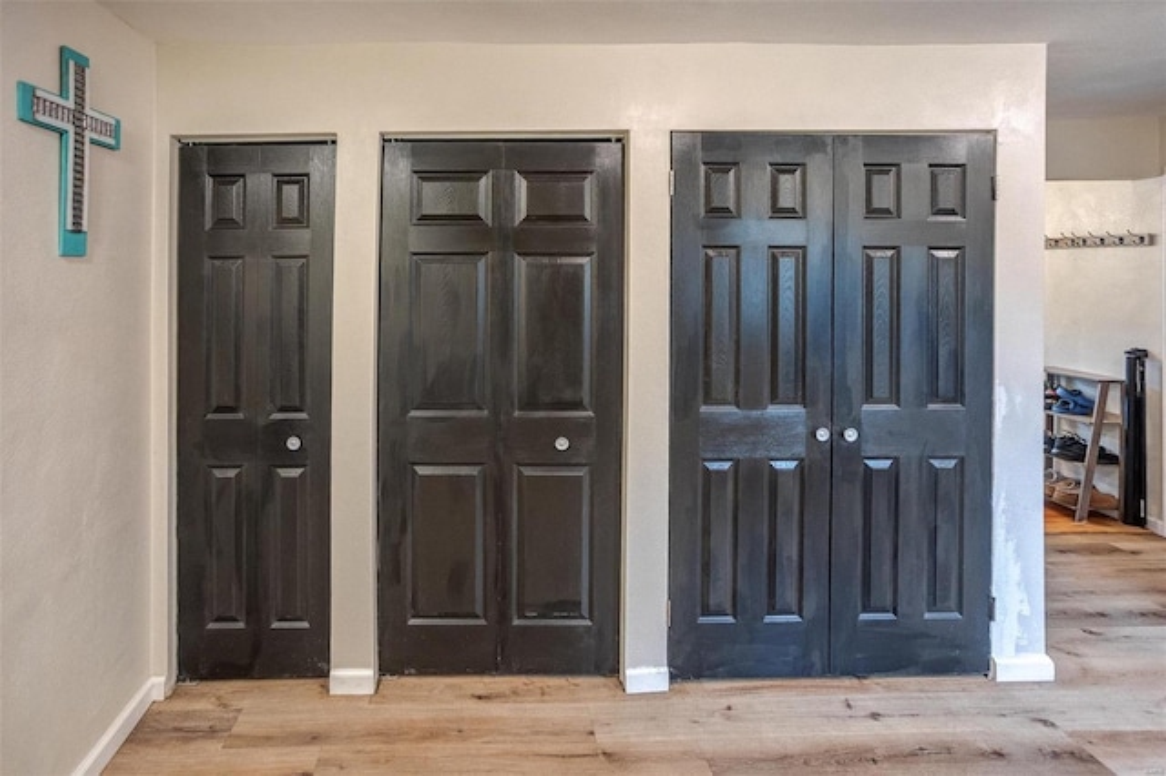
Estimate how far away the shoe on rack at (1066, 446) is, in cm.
562.9
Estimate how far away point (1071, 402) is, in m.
5.609
